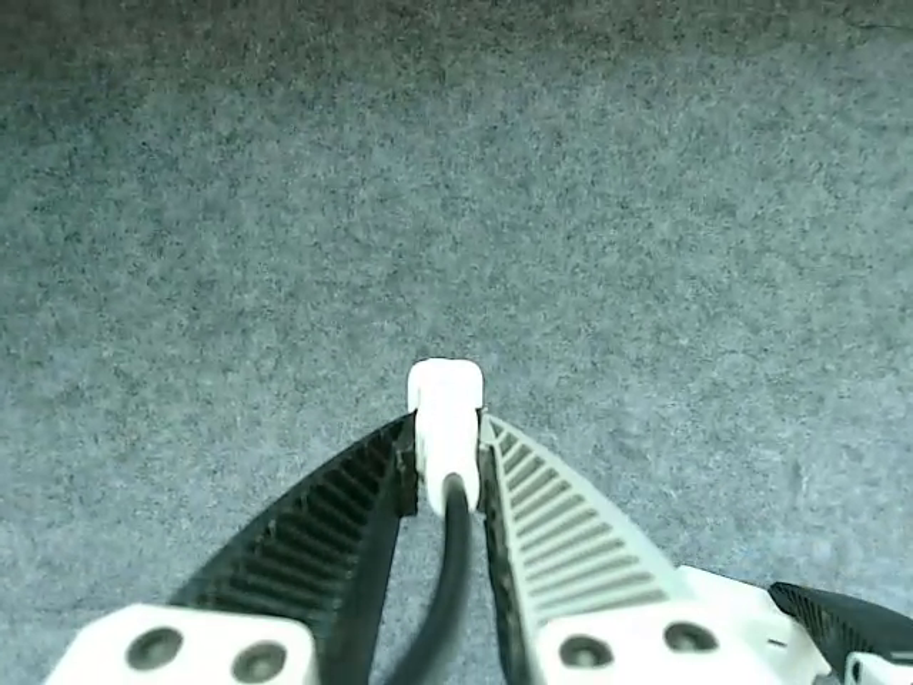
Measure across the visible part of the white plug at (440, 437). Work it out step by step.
Physical size ≈ 1.2 cm
Edge pixels: (415, 437), (478, 437)
Apparent size = 478 - 415 = 63 px
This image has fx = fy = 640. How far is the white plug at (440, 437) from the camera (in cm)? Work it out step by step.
Distance from the camera = focal length × physical size / apparent size = 640 × 1.2 / 63 = 12.2 cm
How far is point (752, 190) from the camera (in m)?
0.231
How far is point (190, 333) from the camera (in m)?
0.235
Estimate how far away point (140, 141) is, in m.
0.239
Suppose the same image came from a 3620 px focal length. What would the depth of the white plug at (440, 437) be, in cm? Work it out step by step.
Distance from the camera = focal length × physical size / apparent size = 3620 × 1.2 / 63 = 69.0 cm
